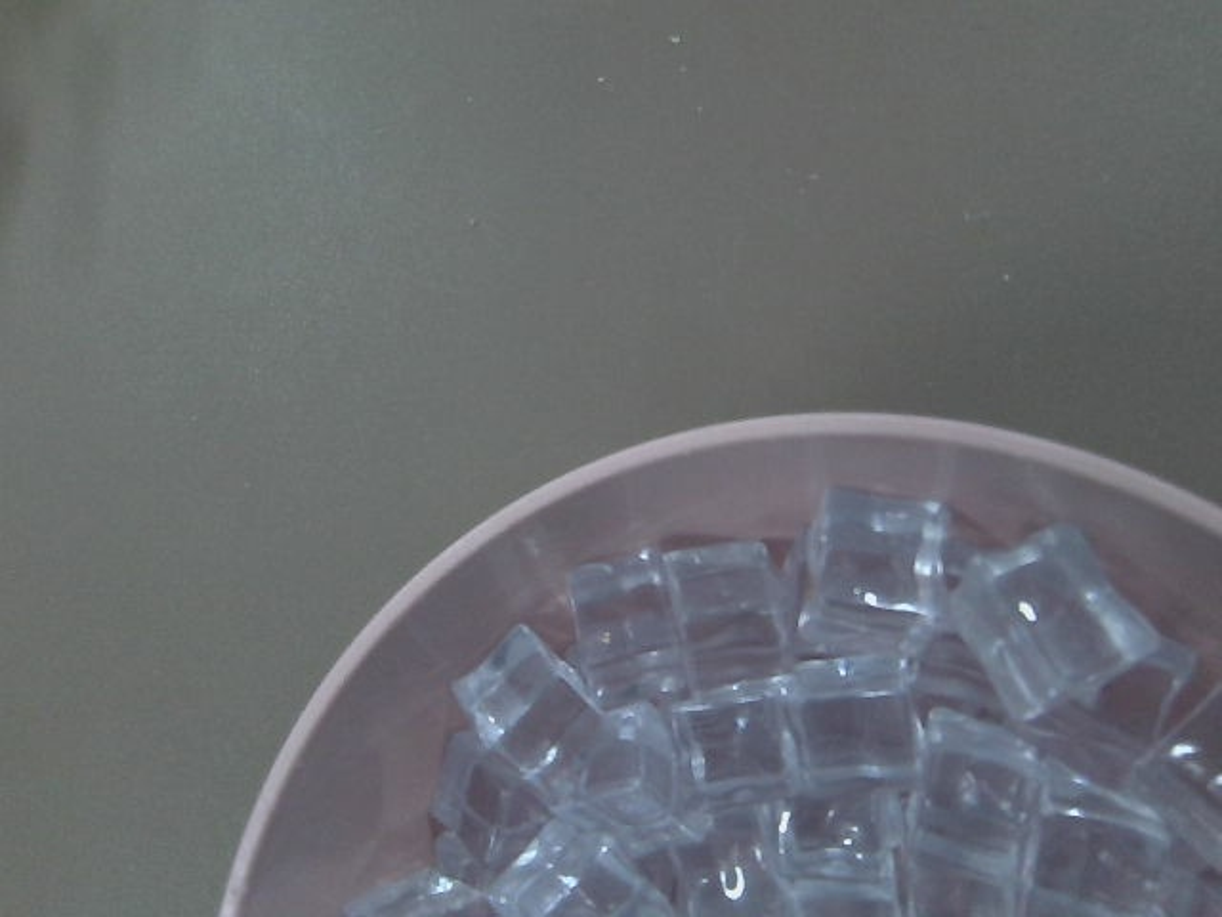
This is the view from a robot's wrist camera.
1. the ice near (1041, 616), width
Around 23 mm
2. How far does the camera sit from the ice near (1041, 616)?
Around 143 mm
